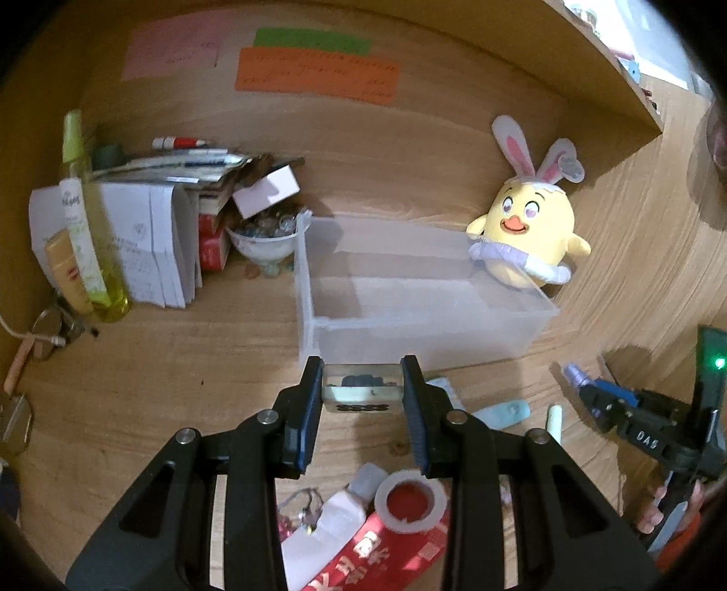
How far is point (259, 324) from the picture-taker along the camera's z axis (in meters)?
0.26

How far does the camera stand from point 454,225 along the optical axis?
463 millimetres

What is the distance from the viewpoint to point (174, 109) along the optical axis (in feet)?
0.79

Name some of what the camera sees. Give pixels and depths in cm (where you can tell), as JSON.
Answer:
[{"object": "yellow plush chick", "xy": [529, 236], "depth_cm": 33.8}, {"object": "tape roll", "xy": [410, 501], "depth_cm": 13.4}, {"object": "small clear rectangular box", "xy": [362, 395]}, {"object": "yellow-green bottle", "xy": [85, 236]}, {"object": "clear plastic bin", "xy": [319, 290]}]

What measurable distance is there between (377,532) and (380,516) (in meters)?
0.03

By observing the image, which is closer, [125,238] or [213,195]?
[125,238]

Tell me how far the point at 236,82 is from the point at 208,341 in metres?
0.31

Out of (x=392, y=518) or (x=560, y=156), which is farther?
(x=560, y=156)

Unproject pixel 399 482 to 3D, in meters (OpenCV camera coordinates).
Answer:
(0.020, 0.103, 0.126)

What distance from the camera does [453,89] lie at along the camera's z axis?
308 millimetres

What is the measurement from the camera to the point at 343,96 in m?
0.29

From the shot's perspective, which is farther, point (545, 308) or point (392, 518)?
point (545, 308)

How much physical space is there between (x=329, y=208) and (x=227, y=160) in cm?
18.6

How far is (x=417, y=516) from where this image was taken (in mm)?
126

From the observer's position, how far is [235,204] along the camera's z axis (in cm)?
29.4

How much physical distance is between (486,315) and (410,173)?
0.875 feet

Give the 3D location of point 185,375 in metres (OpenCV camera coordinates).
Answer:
(-0.152, 0.070, 0.196)

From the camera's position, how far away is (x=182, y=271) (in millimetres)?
232
